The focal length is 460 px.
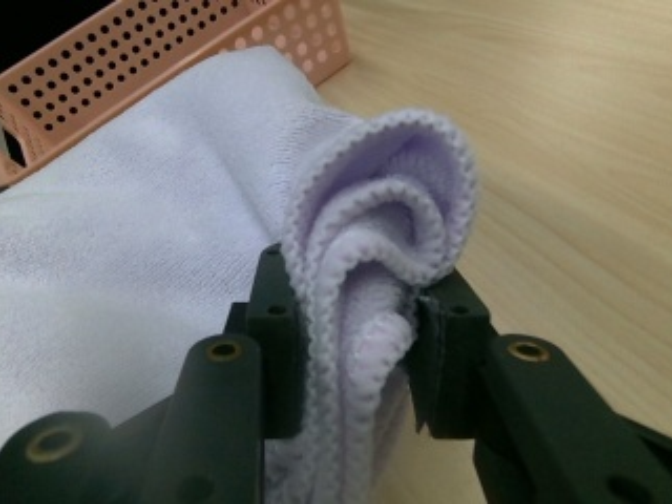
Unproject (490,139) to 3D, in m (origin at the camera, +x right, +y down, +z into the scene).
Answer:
(0.098, -0.072, 0.299)

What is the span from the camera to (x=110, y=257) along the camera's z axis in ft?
0.514

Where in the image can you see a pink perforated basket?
(169, 53)

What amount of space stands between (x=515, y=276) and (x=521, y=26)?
0.760ft

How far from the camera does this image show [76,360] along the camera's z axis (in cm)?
12.0

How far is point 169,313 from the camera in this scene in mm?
150

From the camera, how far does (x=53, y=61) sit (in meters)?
0.434

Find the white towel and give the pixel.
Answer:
(74, 305)

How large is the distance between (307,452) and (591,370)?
16.4 centimetres

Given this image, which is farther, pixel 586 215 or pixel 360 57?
pixel 360 57

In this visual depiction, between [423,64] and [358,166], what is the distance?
31.6cm

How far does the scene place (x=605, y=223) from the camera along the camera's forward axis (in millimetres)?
241

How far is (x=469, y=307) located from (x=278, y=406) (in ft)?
0.123

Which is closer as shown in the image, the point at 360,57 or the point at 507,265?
the point at 507,265

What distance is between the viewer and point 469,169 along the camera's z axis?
8.7 cm

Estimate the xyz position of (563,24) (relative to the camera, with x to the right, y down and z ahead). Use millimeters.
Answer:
(169, -169, 348)

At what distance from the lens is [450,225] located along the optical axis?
0.297 ft

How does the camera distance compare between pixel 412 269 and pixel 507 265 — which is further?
pixel 507 265

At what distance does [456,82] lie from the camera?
1.122 ft
